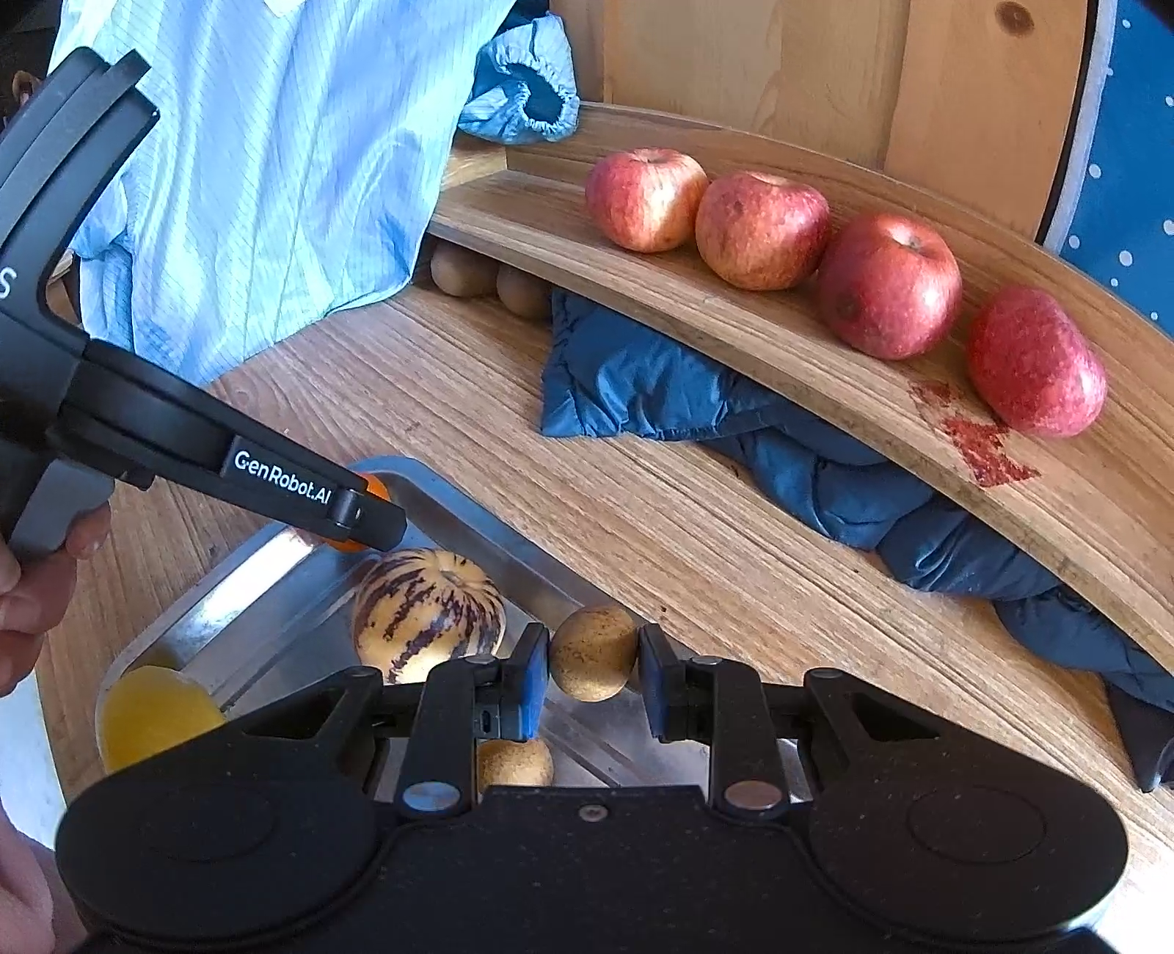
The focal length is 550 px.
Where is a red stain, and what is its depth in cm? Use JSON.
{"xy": [976, 439], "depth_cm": 18.4}
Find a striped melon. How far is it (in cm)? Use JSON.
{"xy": [430, 613], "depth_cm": 15.4}
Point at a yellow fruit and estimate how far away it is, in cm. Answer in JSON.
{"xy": [150, 716], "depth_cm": 12.4}
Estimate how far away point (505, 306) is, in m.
0.35
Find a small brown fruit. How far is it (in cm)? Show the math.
Pixel: (593, 652)
Endpoints: (590, 702), (595, 606)
Span in pixels = sqrt((595 - 590)^2 + (702 - 606)^2) = 96 px
Real span: about 2.5 cm
Depth = focal length * real span / span in pixels = 550 * 2.5 / 96 = 14.3 cm
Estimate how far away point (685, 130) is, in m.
0.27
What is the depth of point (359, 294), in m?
0.37
